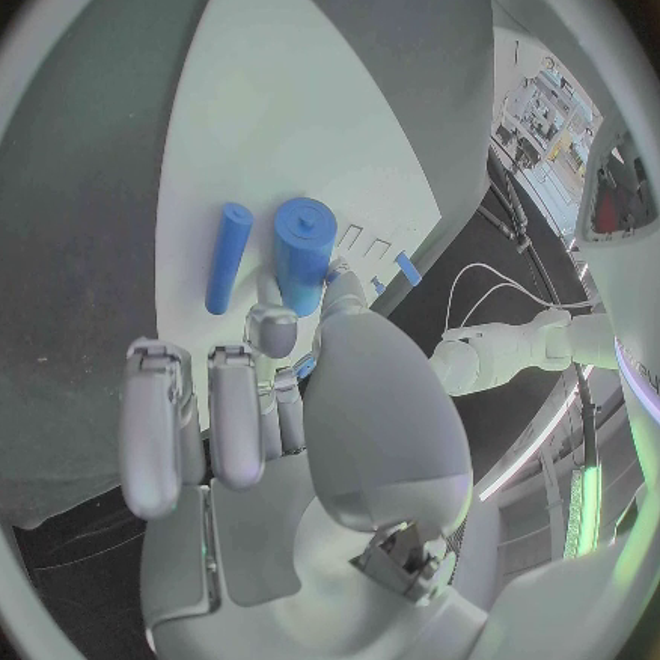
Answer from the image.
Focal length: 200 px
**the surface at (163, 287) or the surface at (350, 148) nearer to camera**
surface at (163, 287)

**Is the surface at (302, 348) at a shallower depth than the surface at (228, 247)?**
no

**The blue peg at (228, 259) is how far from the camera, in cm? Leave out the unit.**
8.5

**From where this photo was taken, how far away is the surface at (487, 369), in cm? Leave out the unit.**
33.2

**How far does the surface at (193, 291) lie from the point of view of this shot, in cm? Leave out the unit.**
9.7

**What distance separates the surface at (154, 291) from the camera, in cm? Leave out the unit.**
8.0

